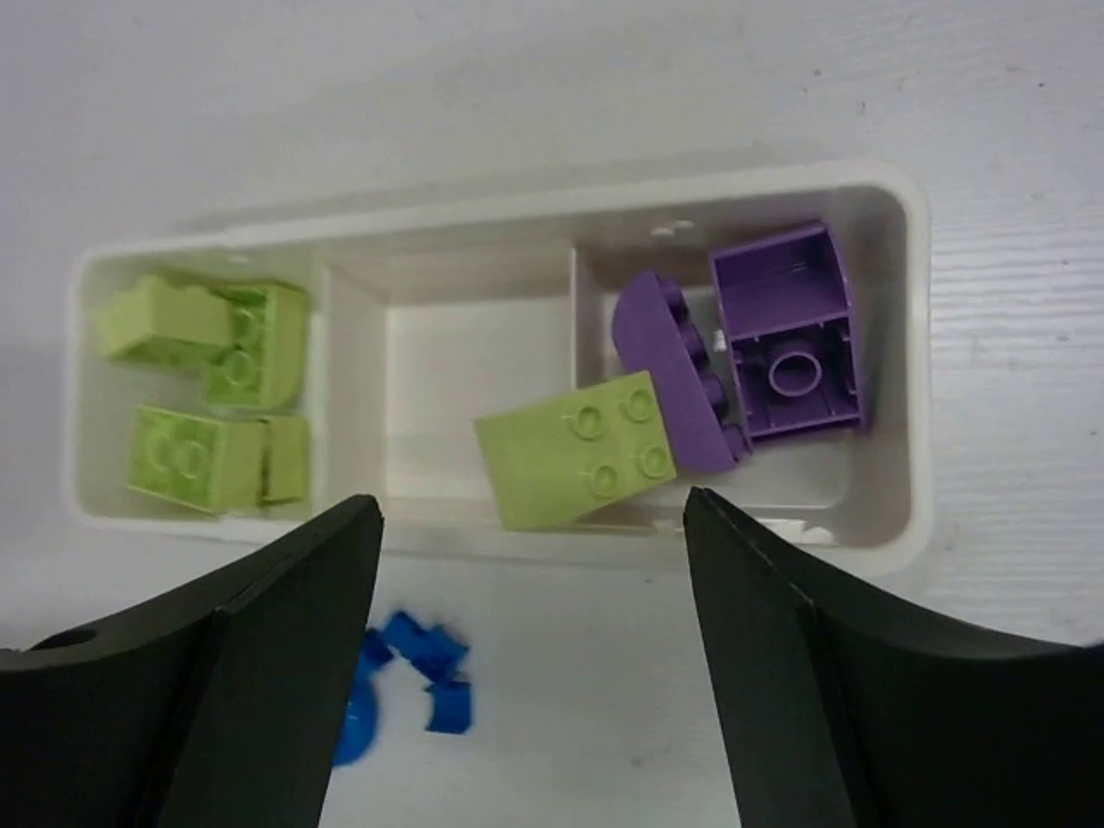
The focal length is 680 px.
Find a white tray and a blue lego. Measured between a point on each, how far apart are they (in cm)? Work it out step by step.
White tray: at (457, 311), depth ≈ 25.3 cm
Blue lego: at (451, 716), depth ≈ 24.9 cm
Offset in the image plane ≈ 14.9 cm
Depth offset = 25.3 - 24.9 = 0.4 cm
Straight-line distance = √(offset in the image plane² + depth offset²) = √(14.9² + 0.4²) = 14.9 cm
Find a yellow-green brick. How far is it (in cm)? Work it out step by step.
Location: (577, 452)
Edge pixels: (491, 479), (663, 429)
Size in pixels = √((663 - 491)² + (479 - 429)²) = 179 px
Actual size ≈ 4.9 cm
Depth = focal length × actual size / size in pixels = 680 × 4.9 / 179 = 18.6 cm
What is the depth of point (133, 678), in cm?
6.4
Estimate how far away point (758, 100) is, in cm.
22.7
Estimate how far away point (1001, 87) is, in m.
0.206
